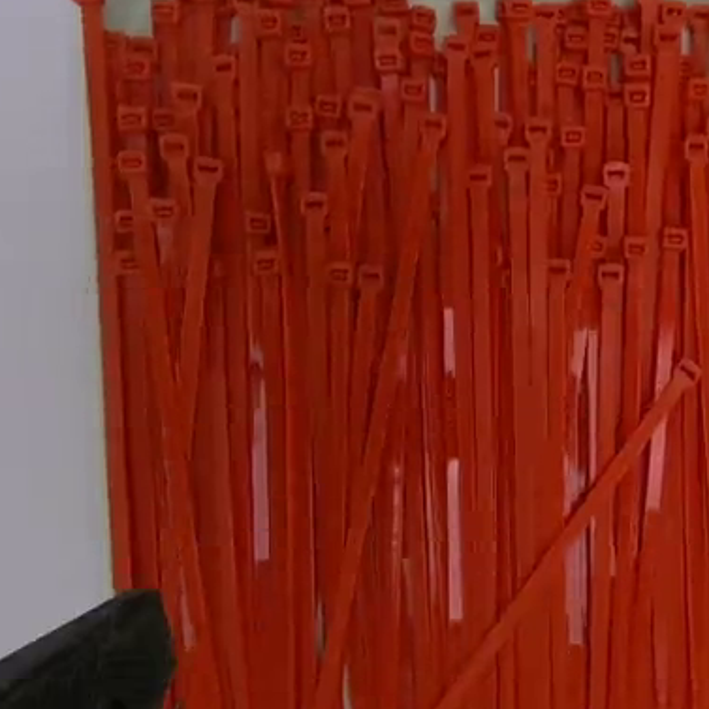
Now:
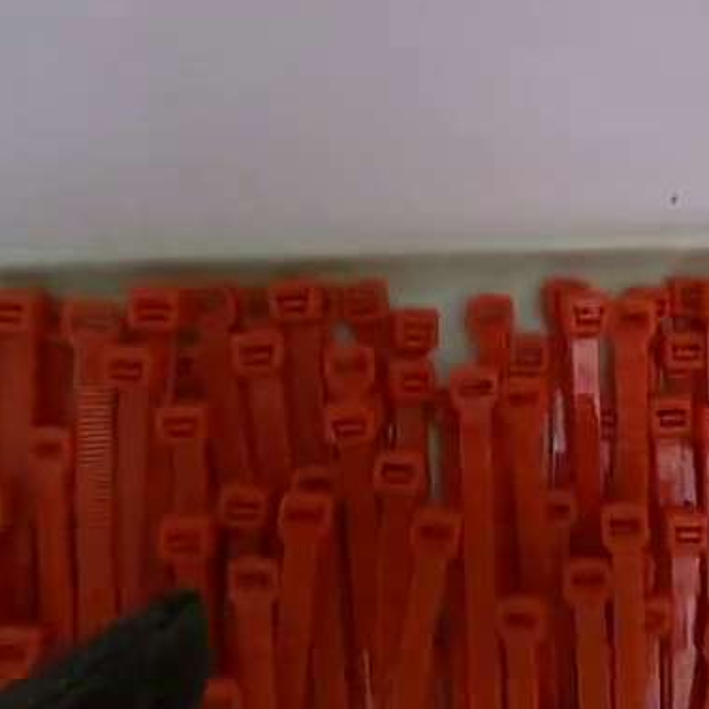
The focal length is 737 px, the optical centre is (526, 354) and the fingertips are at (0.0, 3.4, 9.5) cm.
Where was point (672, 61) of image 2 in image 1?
out of view
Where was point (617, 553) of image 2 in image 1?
[533, 146]
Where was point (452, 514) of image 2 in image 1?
[442, 115]
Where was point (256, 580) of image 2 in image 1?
[336, 143]
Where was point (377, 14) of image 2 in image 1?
out of view
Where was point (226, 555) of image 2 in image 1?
[319, 130]
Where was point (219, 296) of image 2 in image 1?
out of view
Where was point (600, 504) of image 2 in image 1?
[525, 120]
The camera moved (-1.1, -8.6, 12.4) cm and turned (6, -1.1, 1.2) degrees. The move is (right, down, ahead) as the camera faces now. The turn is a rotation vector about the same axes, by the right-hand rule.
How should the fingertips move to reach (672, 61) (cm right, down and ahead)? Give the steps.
In image 1: out of view, so can't triangulate
Estimated depth ≈ 16.4 cm
Right of the camera = (x − centre x) × depth / focal length = (672 − 526) × 16.4 / 737 = 3.2 cm
Down from the camera = (y − centre y) × depth / focal length = (61 − 354) × 16.4 / 737 = -6.5 cm
From the fingertips = (right, down, depth) − fingertips = (3.2, -6.5, 16.4) − (0.0, 3.4, 9.5) = (3.2, -9.9, 6.9) cm
Between the fingers? no
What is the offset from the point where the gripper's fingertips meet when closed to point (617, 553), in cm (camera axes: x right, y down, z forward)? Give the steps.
In image 1: (533, 146)
Lens distortion: small
With the camera's turn undone = (533, 146) rotated by (-6, 1.1, -1.2) degrees = (543, 227)
Parallax in y = 227 − 553 = -326 px
Pixels from centre = 227 − 354 = -127 px
Depth = (focal length × move down − pixels from centre × move ahead) / parallax = (737 × (-8.6) − (-127) × 12.4) / (-326) = (-6338.2 − (-1574.8)) / (-326) = -4763.4 / (-326) = 14.6 cm
Right of the camera = (x − centre x) × depth / focal length = (617 − 526) × 14.6 / 737 = 1.8 cm
Down from the camera = (y − centre y) × depth / focal length = (553 − 354) × 14.6 / 737 = 3.9 cm
From the fingertips = (right, down, depth) − fingertips = (1.8, 3.9, 14.6) − (0.0, 3.4, 9.5) = (1.8, 0.5, 5.1) cm
Between the fingers? no
